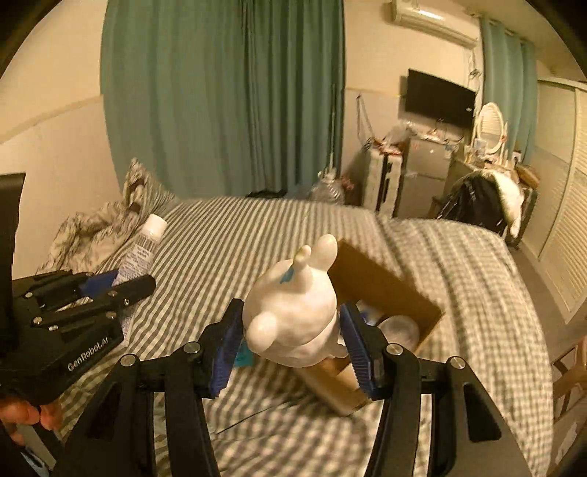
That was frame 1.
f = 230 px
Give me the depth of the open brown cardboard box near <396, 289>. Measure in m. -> 0.325 m
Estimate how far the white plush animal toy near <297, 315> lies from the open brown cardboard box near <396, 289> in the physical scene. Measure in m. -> 0.286 m
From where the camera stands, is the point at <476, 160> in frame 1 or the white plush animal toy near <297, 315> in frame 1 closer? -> the white plush animal toy near <297, 315> in frame 1
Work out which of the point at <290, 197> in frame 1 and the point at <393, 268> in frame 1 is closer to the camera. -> the point at <393, 268> in frame 1
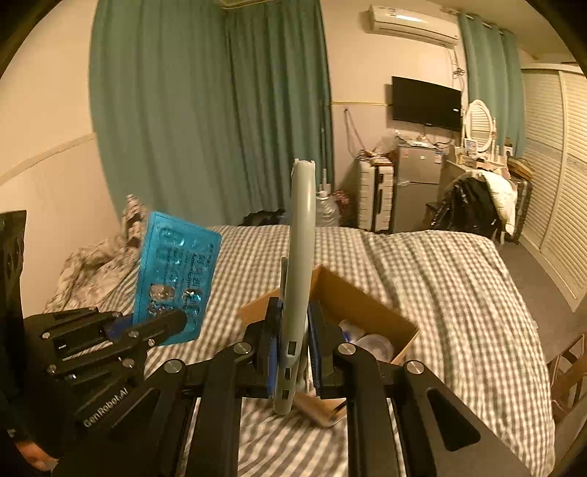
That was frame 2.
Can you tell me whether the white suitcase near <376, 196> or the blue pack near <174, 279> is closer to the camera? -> the blue pack
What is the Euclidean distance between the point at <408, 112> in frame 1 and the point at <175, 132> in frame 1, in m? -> 1.882 m
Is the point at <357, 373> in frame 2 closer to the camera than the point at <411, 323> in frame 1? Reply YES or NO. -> YES
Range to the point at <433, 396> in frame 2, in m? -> 0.051 m
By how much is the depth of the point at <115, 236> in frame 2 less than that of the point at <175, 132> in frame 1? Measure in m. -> 0.416 m
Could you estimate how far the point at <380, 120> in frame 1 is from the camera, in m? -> 1.722 m
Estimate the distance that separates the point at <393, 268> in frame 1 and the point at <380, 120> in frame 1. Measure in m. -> 1.826 m
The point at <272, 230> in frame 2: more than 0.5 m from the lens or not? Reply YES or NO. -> YES
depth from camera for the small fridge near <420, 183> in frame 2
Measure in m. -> 1.607 m
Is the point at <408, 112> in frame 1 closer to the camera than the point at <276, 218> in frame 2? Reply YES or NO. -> YES
